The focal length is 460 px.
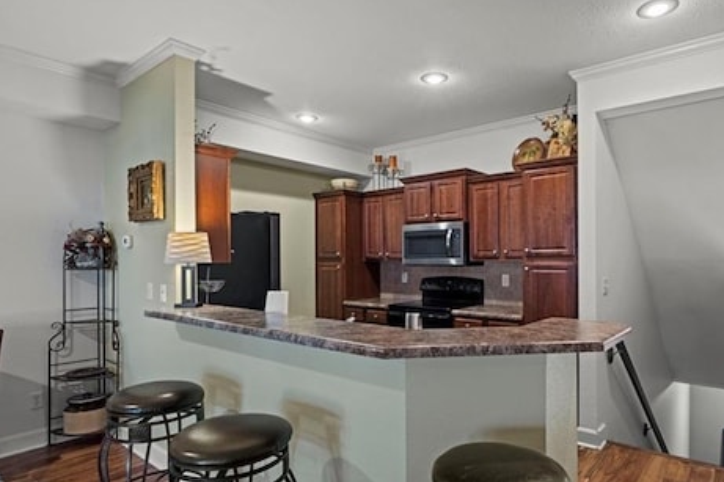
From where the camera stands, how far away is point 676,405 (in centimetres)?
522

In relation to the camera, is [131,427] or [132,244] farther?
[132,244]

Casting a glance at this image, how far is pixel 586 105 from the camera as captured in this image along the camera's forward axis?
3.29 meters

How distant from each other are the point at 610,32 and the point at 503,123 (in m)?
1.92

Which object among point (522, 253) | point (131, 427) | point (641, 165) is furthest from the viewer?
point (522, 253)

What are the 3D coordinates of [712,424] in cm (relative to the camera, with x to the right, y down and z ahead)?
(485, 255, 579)

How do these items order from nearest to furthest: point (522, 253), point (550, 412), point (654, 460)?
point (550, 412), point (654, 460), point (522, 253)

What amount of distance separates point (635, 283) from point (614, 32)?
2186 mm

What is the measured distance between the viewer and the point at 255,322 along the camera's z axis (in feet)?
7.44

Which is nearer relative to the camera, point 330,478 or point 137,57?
point 330,478

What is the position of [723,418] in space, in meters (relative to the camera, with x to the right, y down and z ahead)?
(4.94, 2.43, 5.70)

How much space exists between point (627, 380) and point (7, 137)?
5168 millimetres

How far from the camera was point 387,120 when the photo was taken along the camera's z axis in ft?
15.1

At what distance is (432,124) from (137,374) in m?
3.42

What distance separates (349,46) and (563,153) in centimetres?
183

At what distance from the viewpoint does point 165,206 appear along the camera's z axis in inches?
125

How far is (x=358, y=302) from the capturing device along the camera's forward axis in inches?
209

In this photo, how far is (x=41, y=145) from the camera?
3.78m

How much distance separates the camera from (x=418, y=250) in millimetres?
4807

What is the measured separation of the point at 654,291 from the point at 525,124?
2.07 m

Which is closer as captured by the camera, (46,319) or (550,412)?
(550,412)

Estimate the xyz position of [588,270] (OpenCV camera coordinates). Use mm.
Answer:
(1653, 218, 3206)

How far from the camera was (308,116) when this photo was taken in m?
4.52
